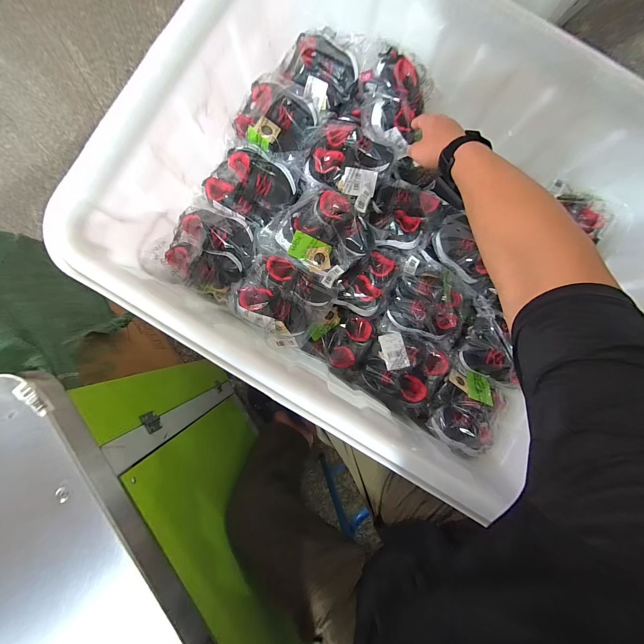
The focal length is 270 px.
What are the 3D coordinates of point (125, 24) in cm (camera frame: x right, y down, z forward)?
(-80.0, -121.2, 110.9)

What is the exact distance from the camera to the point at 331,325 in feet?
2.062

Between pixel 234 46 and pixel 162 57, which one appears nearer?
pixel 162 57

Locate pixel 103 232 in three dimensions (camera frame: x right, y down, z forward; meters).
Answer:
(-0.377, -0.153, 0.470)

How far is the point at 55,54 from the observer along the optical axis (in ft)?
3.590

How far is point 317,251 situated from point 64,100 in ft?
4.514

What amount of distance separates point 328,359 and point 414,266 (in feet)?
0.957

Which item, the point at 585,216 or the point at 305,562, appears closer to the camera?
the point at 305,562

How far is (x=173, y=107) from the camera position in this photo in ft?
1.562

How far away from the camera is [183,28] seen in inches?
17.25

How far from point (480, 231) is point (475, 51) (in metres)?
0.438

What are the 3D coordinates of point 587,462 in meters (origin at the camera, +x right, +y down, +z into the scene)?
(0.160, 0.085, 0.164)

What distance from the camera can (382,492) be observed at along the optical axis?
51.1 cm

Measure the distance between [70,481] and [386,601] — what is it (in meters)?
0.462

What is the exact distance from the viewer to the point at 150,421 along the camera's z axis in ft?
1.730

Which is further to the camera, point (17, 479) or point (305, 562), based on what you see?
point (305, 562)

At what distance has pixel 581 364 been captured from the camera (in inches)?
7.33

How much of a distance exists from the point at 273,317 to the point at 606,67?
0.676m

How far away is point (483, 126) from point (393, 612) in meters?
0.889

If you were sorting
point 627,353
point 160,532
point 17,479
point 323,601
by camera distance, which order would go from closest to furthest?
point 627,353 → point 17,479 → point 160,532 → point 323,601

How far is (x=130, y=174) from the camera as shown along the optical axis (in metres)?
0.468

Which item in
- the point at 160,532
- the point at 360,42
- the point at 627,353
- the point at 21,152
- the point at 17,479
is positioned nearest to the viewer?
the point at 627,353

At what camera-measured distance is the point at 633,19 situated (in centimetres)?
110.3
